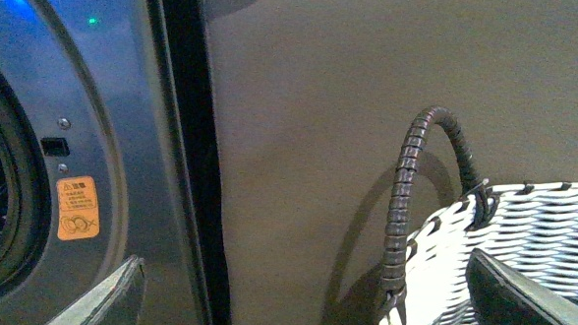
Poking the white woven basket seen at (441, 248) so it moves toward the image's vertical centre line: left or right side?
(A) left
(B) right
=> (B)
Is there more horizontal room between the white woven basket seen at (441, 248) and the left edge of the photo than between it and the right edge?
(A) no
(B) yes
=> (B)
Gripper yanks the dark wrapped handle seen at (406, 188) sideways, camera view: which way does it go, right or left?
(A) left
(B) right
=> (A)
